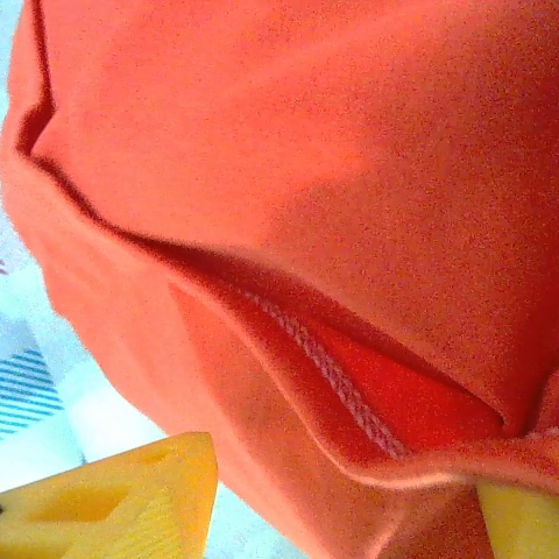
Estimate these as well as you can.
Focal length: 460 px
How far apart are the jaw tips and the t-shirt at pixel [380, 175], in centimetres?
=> 5.6 centimeters, roughly.
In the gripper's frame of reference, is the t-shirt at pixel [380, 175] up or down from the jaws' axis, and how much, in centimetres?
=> You'd move 5.2 centimeters up.
